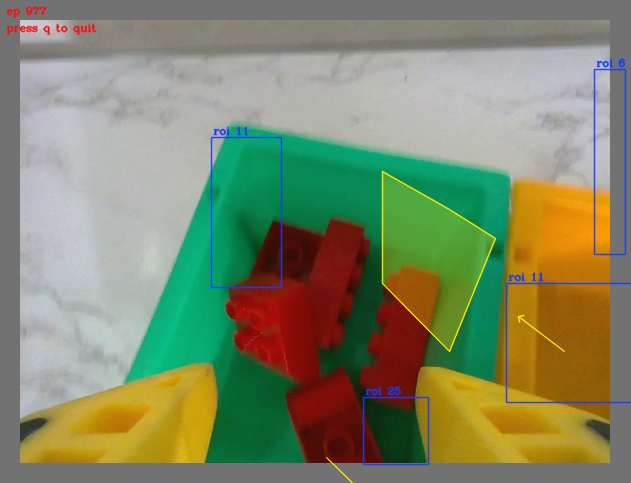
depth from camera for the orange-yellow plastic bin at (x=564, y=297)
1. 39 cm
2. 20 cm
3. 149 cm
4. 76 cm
2.
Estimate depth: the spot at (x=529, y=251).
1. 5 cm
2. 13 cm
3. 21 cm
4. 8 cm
2.
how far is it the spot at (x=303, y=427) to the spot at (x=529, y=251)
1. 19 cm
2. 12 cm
2.
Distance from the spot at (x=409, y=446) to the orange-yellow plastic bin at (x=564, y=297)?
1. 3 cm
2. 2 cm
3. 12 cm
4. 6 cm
3.
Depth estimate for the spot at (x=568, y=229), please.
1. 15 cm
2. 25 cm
1.
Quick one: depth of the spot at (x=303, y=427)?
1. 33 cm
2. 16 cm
2.
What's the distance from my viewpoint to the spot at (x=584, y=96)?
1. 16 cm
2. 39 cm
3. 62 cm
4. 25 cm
4.
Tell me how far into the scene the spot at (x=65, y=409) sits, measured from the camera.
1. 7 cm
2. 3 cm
1.
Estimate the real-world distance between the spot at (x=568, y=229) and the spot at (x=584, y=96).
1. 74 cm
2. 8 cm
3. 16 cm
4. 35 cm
3.
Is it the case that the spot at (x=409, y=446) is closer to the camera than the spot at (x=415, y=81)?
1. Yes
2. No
1.
